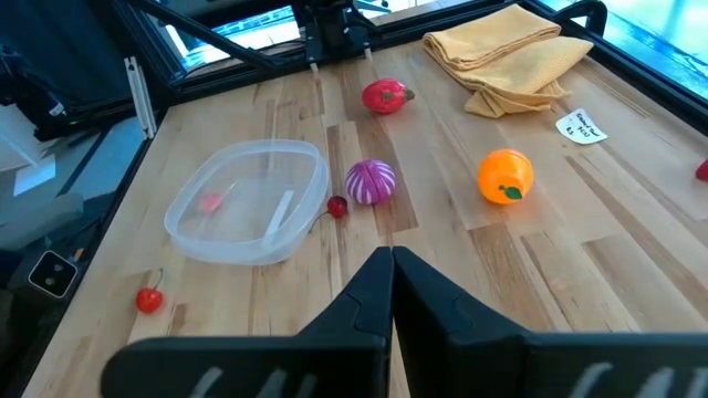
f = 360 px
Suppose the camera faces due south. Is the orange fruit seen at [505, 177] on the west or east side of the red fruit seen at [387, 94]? west
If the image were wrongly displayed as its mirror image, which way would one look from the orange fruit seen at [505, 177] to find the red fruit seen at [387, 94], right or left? right
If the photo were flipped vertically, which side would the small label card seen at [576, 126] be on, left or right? right
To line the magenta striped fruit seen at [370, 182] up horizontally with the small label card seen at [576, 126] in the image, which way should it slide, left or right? right
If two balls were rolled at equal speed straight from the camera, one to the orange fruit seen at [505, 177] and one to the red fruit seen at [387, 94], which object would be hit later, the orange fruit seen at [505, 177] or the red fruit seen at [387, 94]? the red fruit
